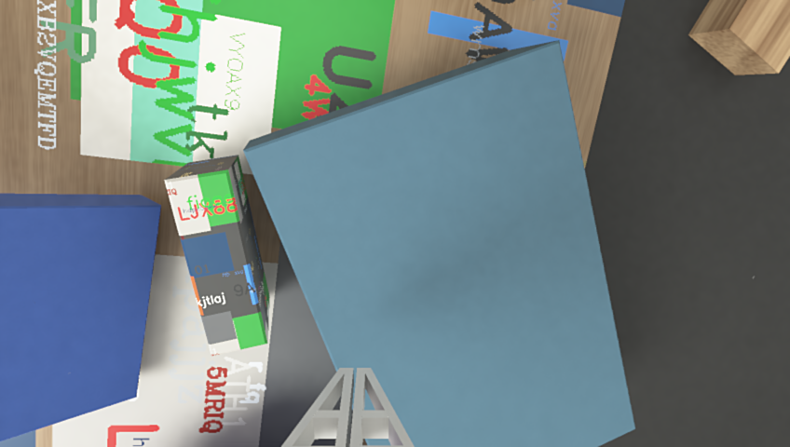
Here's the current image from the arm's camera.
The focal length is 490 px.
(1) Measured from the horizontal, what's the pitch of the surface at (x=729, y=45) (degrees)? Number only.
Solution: 90
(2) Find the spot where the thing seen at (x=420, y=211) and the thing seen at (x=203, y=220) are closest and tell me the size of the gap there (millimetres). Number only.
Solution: 6
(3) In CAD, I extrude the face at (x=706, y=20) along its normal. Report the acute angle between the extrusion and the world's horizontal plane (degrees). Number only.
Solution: 0
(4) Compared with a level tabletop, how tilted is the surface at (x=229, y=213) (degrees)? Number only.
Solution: 1
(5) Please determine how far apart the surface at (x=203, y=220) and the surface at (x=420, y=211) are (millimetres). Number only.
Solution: 68
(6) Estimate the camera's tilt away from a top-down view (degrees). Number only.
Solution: 20
